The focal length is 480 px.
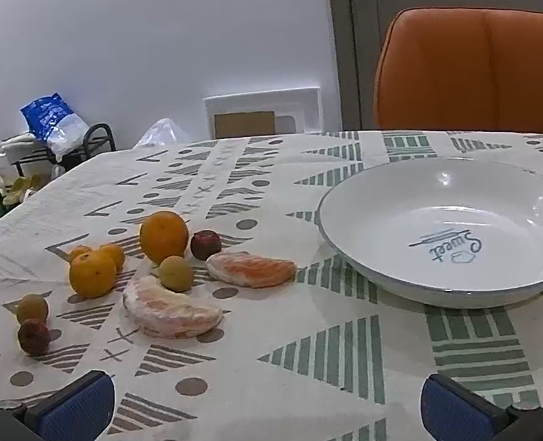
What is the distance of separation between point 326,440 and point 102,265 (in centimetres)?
22.3

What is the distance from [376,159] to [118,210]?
28.5cm

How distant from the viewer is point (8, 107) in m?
2.09

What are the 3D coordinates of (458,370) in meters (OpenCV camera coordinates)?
(0.105, 0.082, 0.245)

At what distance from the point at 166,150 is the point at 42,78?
169.8 centimetres

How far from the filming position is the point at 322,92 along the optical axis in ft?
5.92

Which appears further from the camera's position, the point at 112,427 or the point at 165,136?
the point at 165,136

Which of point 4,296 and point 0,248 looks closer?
point 4,296

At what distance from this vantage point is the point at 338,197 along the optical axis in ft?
1.25

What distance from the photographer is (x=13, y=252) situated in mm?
446

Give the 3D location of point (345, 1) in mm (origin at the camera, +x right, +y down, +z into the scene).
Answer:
(270, -805, 1620)

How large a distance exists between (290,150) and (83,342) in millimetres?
361

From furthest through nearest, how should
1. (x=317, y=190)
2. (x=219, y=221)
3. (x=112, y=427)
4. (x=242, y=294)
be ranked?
(x=317, y=190) > (x=219, y=221) > (x=242, y=294) > (x=112, y=427)

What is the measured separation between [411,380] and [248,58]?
1718 mm

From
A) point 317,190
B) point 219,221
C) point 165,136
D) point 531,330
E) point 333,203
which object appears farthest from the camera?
point 165,136

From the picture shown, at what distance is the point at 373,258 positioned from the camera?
0.35 meters

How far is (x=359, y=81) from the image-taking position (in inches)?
68.80

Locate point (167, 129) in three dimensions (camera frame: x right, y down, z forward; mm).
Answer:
(-400, -355, 1810)

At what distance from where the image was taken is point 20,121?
6.922 feet

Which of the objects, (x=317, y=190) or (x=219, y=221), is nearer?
(x=219, y=221)

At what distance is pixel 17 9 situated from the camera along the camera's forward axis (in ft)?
6.07

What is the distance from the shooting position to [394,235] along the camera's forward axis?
37.6 cm

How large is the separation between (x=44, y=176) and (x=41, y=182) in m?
0.03
